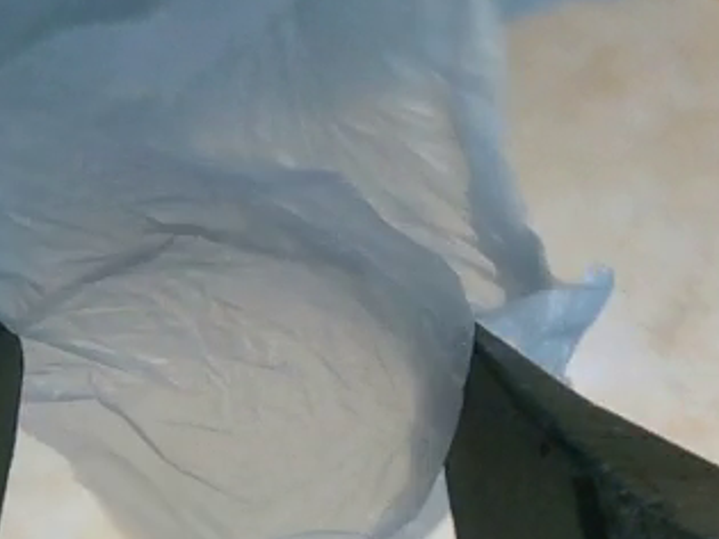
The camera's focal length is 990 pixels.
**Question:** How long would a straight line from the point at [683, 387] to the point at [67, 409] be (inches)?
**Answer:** Roughly 7.1 inches.

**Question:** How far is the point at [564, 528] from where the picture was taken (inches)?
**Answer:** 3.8 inches from the camera.

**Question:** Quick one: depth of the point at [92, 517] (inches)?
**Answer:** Somewhere near 10.2 inches.

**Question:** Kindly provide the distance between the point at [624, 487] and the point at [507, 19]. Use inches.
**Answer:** Straight line: 7.5 inches.

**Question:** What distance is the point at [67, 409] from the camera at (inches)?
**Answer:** 9.7 inches or so.

